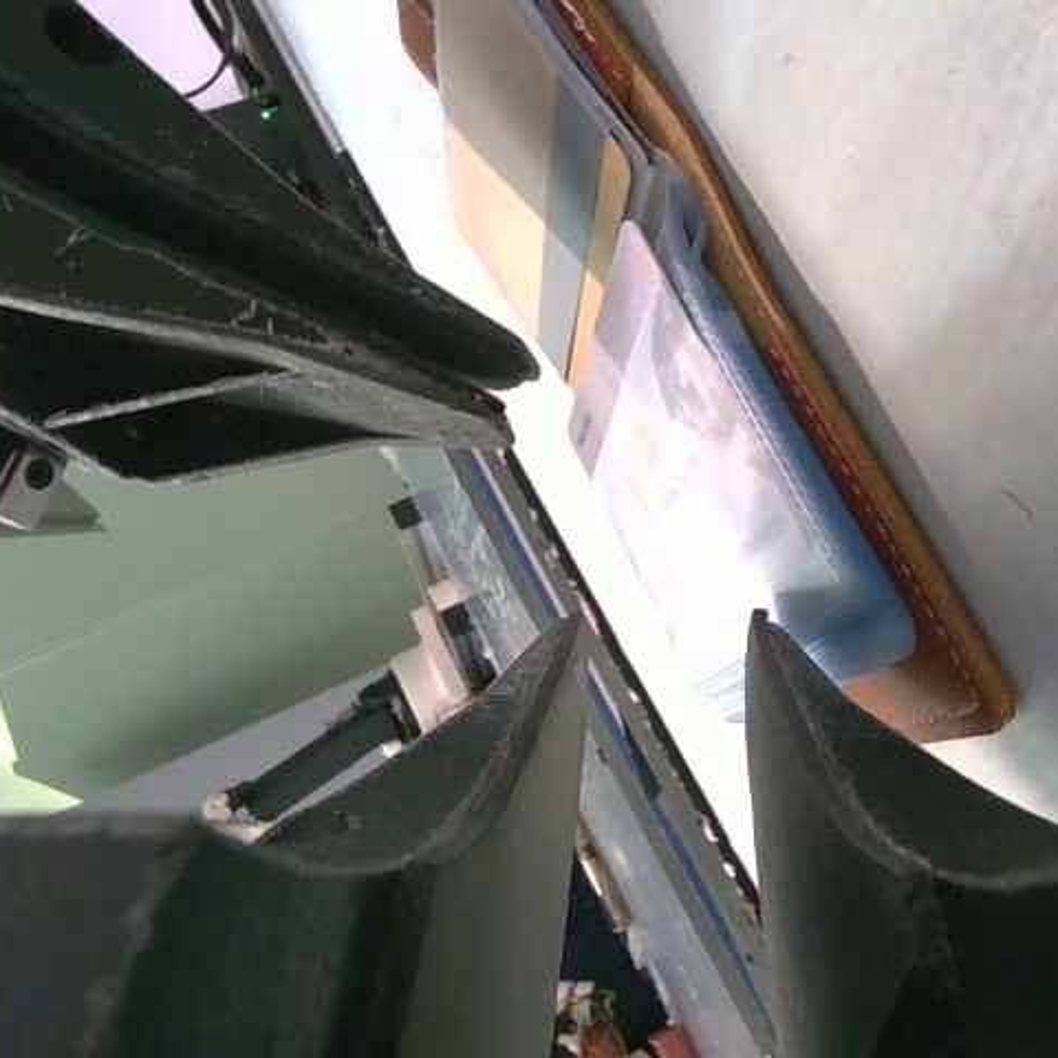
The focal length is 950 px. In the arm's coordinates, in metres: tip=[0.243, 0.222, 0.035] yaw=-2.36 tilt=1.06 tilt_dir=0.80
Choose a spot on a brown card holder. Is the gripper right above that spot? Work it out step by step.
Brown card holder: pixel (942, 695)
Spot straight below the gripper: (745, 598)
Offset right in the image ≈ 0.035 m
Offset up in the image ≈ 0.015 m (measured in the arm's xy plane; from this camera angle, the point appears below the landing spot)
Image right, in the arm's axes = (cos(yaw), sin(yaw)) = (cos(-2.36), sin(-2.36)) = (-0.710, -0.704)
Image up, in the arm's axes = (-sin(yaw), cos(yaw)) = (0.704, -0.710)
Move = offset right × image right + offset up × image up = 0.035 × (-0.710, -0.704) + 0.015 × (0.704, -0.710) = (-0.014, -0.035) m
Target = tip + move = (0.243, 0.222) + (-0.014, -0.035) = (0.229, 0.187) m
Length of the move = √((-0.014)² + (-0.035)²) = 0.038 m
Lined up (within 0.02 m)? 0.038 ≥ 0.02, so no
